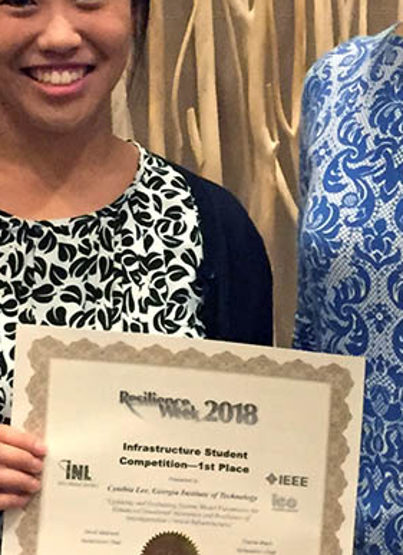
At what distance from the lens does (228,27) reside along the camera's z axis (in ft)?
5.54

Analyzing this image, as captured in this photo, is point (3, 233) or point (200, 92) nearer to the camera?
point (3, 233)

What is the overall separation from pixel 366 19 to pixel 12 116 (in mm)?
817

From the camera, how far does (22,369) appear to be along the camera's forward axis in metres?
0.90

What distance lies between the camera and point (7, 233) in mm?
954

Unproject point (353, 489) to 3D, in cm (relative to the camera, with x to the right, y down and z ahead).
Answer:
(11, 15, 94)

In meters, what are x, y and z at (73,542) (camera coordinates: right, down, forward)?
(-0.09, 0.18, 0.92)

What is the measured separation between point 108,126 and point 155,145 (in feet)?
1.72

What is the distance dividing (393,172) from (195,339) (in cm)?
19

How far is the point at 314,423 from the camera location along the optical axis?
0.93 m

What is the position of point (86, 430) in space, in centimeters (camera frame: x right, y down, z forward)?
(-8, 10, 92)

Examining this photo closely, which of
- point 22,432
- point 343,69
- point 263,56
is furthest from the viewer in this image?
point 263,56

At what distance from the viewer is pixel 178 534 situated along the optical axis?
0.93 m

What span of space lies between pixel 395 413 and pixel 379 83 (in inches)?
9.8

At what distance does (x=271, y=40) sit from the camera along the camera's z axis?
161 cm

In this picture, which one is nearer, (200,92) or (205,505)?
(205,505)

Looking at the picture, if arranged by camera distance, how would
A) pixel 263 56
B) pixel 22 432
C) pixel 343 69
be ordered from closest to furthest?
pixel 22 432, pixel 343 69, pixel 263 56

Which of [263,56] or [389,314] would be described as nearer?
[389,314]

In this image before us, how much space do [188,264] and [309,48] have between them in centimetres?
79

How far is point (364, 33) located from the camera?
1.70 metres

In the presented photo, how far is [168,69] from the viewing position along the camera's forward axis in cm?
170

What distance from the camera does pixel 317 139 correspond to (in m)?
1.04

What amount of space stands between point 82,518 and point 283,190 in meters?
0.75
